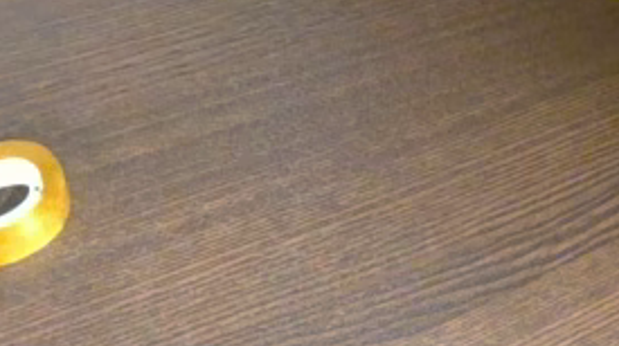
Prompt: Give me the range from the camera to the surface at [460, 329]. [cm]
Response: Maybe 34.6 cm.

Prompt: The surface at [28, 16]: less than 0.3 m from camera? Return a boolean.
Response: False

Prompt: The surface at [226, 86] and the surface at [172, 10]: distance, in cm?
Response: I get 5.8 cm.

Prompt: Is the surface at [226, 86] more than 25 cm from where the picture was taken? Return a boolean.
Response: True

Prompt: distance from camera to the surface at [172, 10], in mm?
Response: Estimated at 406 mm.

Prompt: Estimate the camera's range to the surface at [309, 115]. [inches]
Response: 15.2 in, roughly.

